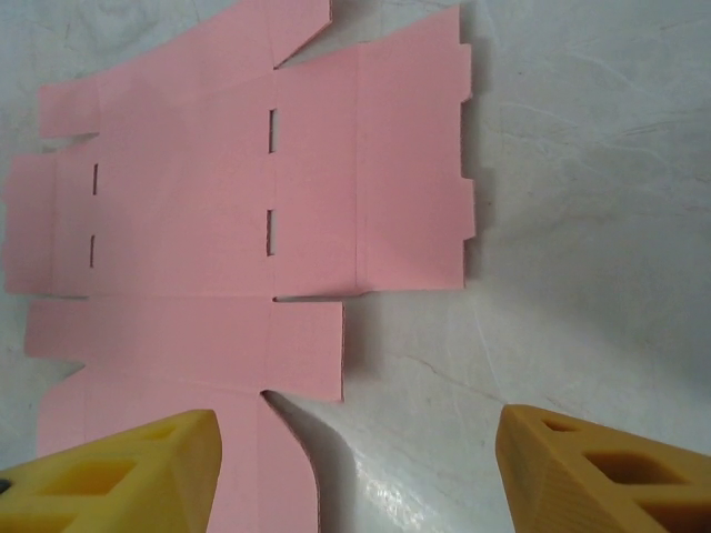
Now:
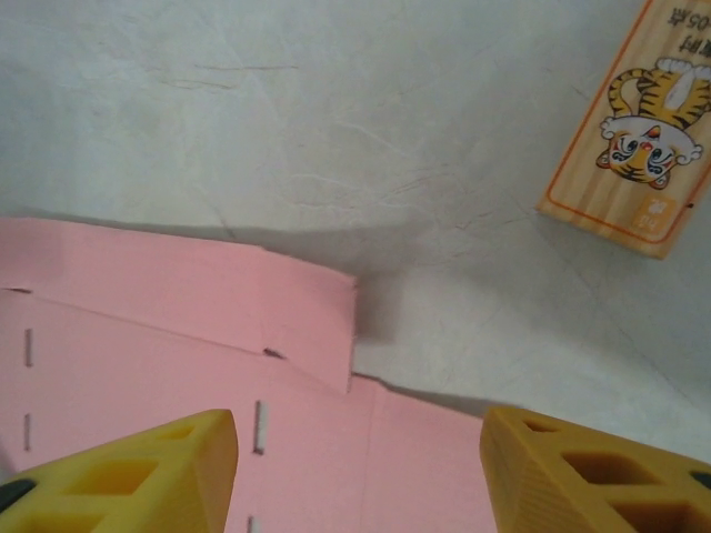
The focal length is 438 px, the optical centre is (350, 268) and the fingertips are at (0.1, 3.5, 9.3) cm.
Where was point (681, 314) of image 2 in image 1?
out of view
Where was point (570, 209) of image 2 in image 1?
out of view
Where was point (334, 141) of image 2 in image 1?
[562, 72]
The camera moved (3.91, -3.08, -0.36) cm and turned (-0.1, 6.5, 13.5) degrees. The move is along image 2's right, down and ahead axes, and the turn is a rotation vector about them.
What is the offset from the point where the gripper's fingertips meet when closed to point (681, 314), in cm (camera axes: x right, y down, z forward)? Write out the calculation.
Same point in image 1: out of view, so can't triangulate
Estimated depth ≈ 10.4 cm
Right of the camera = (x - centre x) · depth / focal length = (681 - 350) · 10.4 / 438 = 7.9 cm
Down from the camera = (y - centre y) · depth / focal length = (314 - 268) · 10.4 / 438 = 1.1 cm
Offset = (right, down, depth) - fingertips = (7.9, 1.1, 10.4) - (0.1, 3.5, 9.3) = (7.8, -2.4, 1.1) cm
Between the fingers? no
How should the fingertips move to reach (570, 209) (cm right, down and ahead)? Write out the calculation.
Same point in image 1: out of view, so can't triangulate
Estimated depth ≈ 10.0 cm
Right of the camera = (x - centre x) · depth / focal length = (570 - 350) · 10.0 / 438 = 5.0 cm
Down from the camera = (y - centre y) · depth / focal length = (209 - 268) · 10.0 / 438 = -1.3 cm
Offset = (right, down, depth) - fingertips = (5.0, -1.3, 10.0) - (0.1, 3.5, 9.3) = (4.9, -4.8, 0.7) cm
Between the fingers? no
